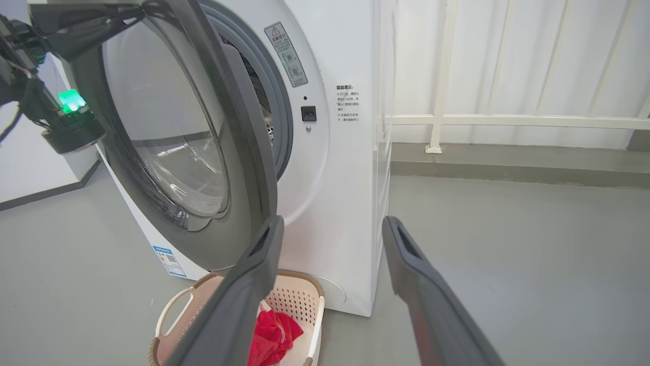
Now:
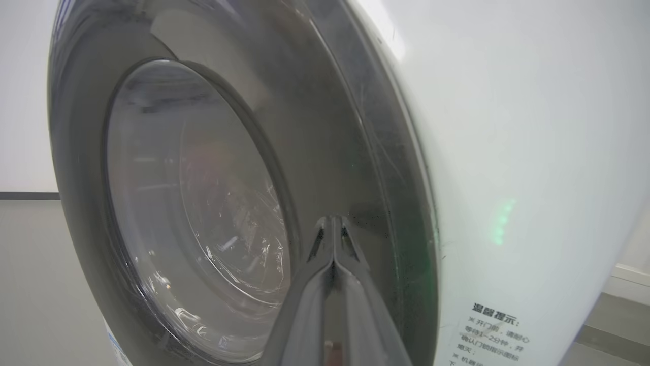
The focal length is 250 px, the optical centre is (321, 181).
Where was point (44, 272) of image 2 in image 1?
[56, 253]
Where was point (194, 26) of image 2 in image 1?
out of view
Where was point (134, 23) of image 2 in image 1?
out of view
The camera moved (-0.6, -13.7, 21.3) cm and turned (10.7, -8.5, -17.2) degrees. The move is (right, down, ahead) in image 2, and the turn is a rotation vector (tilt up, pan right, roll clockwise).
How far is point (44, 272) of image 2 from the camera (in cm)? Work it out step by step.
In image 1: (56, 253)
Lens distortion: too large to triangulate
Estimated depth ~ 74.9 cm
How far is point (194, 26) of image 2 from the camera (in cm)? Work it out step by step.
In image 1: out of view, so can't triangulate
Estimated depth ~ 14.0 cm
